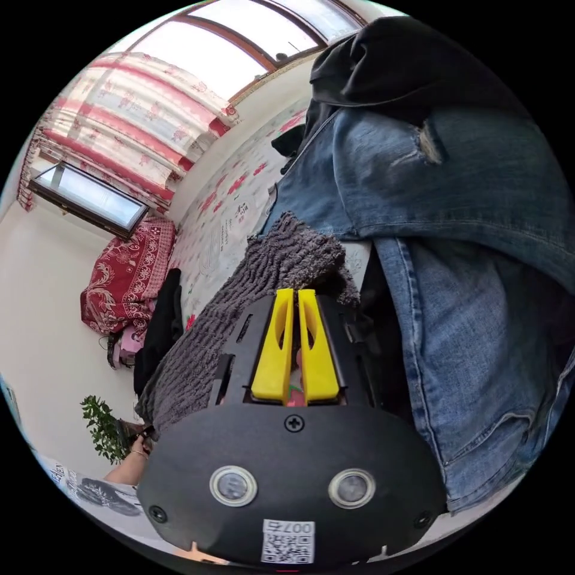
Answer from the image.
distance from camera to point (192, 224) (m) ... 1.006
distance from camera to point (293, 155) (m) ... 0.465
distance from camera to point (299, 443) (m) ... 0.040
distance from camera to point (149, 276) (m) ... 0.973
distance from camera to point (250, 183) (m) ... 0.610
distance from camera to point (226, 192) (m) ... 0.772
